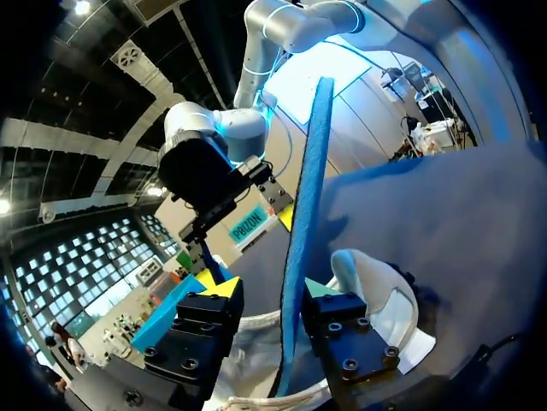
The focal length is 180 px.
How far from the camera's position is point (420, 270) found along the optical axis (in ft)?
0.488

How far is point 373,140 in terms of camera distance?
208.1cm

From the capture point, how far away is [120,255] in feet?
17.585

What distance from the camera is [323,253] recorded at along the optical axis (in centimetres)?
37.1

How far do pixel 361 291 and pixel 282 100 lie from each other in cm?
208.4

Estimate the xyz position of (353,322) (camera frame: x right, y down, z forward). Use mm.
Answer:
(37, 50, 64)

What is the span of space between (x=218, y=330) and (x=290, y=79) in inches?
82.08

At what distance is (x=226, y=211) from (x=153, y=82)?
20.144ft

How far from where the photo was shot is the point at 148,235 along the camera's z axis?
22.630ft

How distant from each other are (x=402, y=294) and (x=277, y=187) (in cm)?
14.3

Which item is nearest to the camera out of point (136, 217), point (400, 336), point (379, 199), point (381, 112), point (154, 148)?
point (400, 336)

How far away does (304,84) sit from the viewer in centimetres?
153.3

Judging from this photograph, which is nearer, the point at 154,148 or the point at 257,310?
the point at 257,310

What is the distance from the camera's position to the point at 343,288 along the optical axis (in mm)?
111

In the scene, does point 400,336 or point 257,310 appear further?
point 257,310

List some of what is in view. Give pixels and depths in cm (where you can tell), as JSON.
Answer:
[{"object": "insole", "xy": [308, 170]}, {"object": "shoe", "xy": [385, 290], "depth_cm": 8.2}]

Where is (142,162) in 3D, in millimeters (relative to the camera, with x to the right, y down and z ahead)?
(-5309, -1948, 5829)

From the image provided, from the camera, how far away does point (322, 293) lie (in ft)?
0.287
